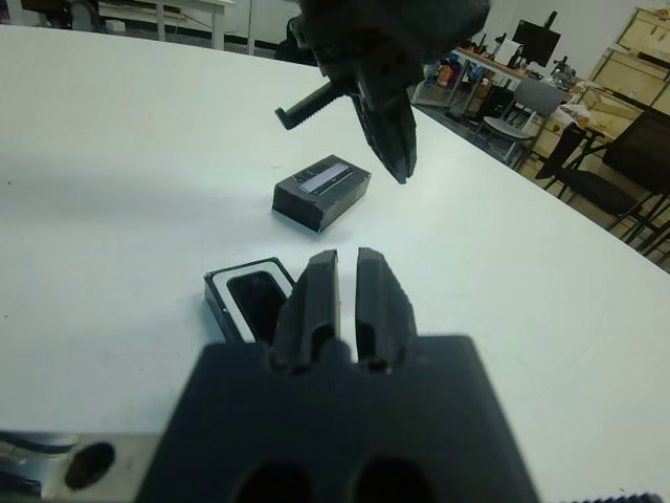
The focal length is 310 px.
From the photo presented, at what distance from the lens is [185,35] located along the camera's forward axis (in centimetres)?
290.3

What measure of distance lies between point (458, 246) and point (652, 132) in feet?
9.883

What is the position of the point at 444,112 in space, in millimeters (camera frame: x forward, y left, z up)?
(4598, -1465, 2316)

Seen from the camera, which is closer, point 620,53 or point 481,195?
point 481,195

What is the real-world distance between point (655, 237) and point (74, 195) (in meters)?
3.260

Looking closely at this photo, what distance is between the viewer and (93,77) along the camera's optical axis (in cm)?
41.0

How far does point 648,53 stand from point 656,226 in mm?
1468

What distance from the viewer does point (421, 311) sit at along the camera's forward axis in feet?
0.824

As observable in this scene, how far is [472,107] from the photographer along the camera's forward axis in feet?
15.420

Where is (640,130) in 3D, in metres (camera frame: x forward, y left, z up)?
(2.289, -2.235, 1.051)

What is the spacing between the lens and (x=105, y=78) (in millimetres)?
418

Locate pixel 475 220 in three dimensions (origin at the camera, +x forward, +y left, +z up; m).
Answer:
(0.401, -0.168, 0.063)

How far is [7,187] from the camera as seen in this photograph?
225 millimetres

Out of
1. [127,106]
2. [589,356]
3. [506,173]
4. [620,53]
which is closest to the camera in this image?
[589,356]

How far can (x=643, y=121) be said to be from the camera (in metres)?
2.285

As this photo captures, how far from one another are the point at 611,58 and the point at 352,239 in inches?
152.73

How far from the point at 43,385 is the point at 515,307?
33.6 cm

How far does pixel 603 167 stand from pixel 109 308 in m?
3.334

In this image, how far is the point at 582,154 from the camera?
2467 mm

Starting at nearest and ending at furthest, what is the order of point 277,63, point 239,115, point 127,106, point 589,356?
point 589,356, point 127,106, point 239,115, point 277,63

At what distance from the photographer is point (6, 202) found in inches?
8.42

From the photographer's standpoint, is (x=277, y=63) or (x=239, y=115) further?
(x=277, y=63)

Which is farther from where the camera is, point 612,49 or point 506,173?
point 612,49
